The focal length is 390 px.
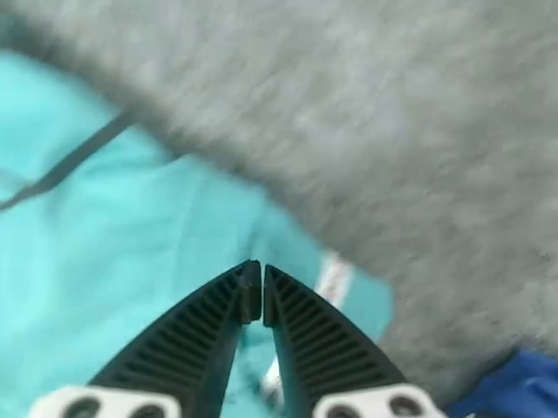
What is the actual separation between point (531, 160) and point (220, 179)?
113mm

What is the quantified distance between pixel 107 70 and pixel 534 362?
192 mm

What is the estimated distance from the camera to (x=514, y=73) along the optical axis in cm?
13.6

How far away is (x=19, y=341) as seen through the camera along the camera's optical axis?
139 millimetres

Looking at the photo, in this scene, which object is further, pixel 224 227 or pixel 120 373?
pixel 224 227

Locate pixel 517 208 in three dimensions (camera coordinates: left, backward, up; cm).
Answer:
(-8.6, -14.9, 0.0)

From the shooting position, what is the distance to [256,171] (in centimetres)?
13.7

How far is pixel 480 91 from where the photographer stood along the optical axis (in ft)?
0.449

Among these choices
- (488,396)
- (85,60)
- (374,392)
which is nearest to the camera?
(374,392)

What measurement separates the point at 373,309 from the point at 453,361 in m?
0.046

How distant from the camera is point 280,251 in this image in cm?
13.7

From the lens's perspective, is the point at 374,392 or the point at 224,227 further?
the point at 224,227

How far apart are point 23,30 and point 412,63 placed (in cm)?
12.4

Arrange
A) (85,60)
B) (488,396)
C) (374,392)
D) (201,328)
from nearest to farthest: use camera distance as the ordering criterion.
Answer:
(374,392) < (201,328) < (85,60) < (488,396)

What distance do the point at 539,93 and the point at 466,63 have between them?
0.096 ft

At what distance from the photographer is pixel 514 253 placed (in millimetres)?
153

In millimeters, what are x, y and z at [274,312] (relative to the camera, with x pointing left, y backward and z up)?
(4, -114, -30)

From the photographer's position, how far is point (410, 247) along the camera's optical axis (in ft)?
0.492

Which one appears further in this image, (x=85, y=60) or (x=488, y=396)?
(x=488, y=396)

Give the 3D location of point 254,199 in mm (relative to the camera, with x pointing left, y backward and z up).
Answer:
(12, -135, 3)

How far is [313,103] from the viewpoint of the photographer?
0.133 meters

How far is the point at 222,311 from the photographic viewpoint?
0.349 feet

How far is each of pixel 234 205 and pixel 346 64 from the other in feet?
0.198
